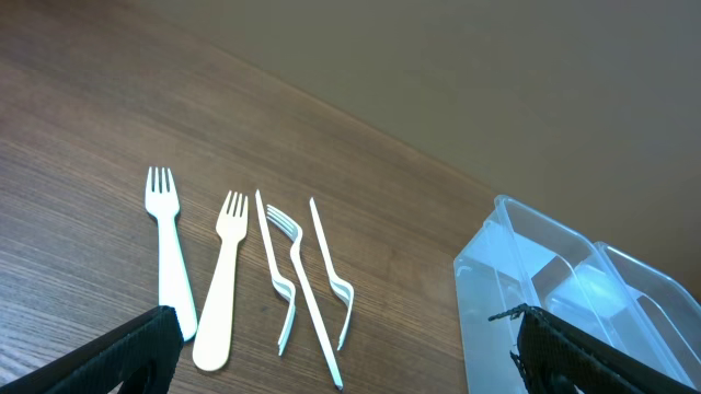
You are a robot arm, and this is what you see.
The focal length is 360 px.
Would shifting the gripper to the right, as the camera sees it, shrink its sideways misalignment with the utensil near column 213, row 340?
no
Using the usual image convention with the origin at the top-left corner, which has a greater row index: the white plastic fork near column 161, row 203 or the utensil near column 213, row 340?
the utensil
